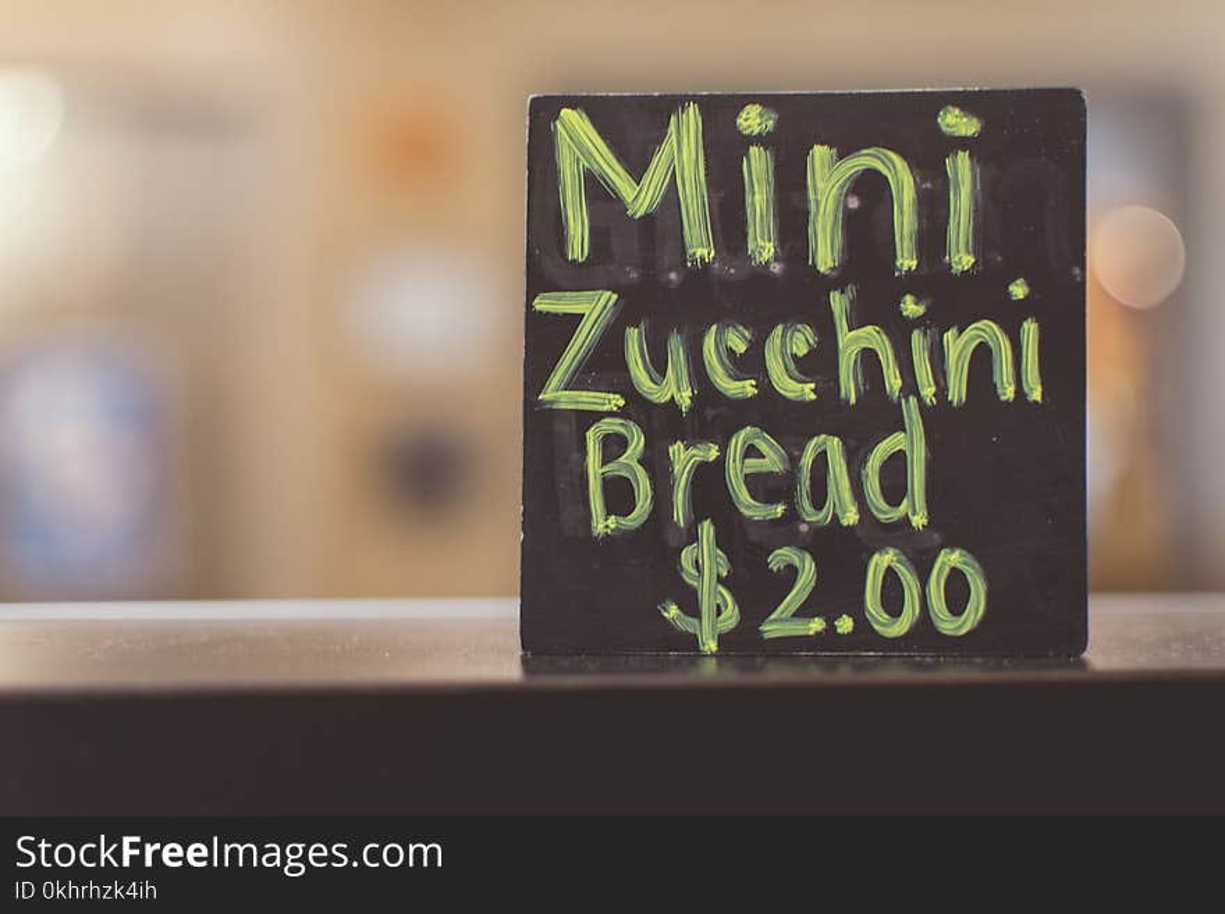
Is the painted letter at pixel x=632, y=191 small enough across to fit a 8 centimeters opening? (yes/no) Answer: yes
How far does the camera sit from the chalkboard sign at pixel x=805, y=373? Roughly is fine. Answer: 40 centimeters
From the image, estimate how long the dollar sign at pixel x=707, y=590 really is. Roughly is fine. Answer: 3 centimeters
